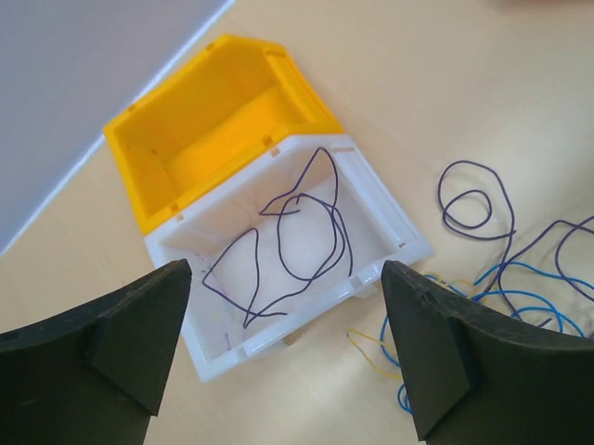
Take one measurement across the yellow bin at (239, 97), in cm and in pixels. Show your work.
Physical size ~ 18.0 cm
Edge pixels: (120, 168), (301, 74)
Size in pixels = sqrt((301 - 120)**2 + (168 - 74)**2) = 204 px
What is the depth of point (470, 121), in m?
0.307
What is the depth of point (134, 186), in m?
0.300
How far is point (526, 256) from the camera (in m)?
0.272
